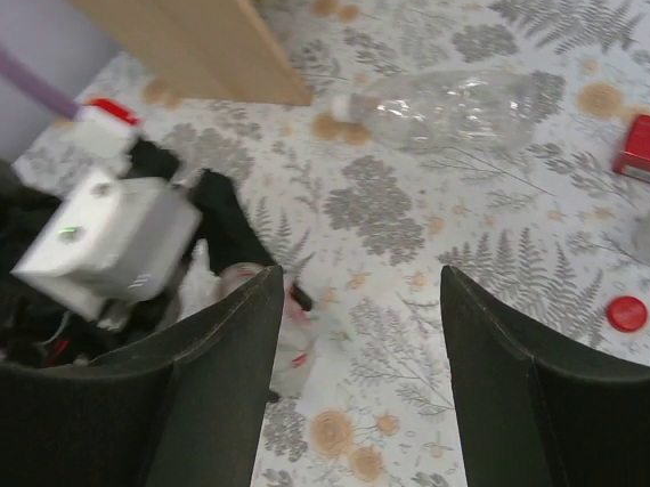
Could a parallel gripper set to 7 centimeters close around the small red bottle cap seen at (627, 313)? yes
